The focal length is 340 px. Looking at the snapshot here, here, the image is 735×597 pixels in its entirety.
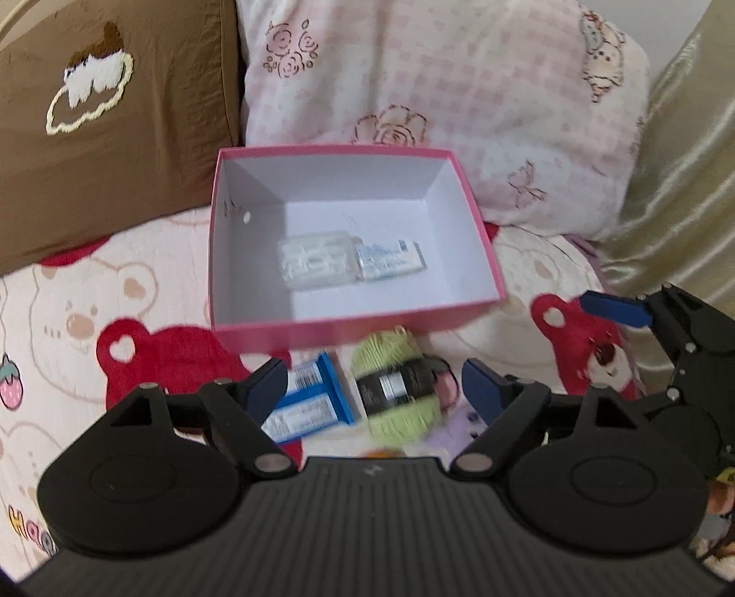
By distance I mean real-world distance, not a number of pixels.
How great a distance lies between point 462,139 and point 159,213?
1.362ft

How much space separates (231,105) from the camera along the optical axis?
0.361 metres

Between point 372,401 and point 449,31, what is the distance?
0.416 m

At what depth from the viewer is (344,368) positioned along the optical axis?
14.97 inches

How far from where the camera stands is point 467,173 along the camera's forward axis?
44.5cm

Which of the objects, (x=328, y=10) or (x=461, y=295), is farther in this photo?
(x=461, y=295)

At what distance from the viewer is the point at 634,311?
178mm

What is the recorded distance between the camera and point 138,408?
0.074 meters

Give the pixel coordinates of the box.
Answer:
[257,321]

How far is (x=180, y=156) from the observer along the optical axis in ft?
1.120

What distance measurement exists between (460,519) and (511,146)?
48.3cm

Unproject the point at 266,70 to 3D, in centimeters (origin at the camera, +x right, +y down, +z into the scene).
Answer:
(-12.5, -25.3, 33.7)

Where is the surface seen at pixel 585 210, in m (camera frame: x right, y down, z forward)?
(0.351, -0.119, 0.475)

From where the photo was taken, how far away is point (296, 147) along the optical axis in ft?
1.165

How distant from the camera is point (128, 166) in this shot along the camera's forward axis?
318 mm

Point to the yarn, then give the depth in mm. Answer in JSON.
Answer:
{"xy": [399, 394], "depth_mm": 310}

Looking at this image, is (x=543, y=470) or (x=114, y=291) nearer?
(x=543, y=470)

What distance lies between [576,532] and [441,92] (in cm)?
44.0

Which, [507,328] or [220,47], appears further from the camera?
[507,328]
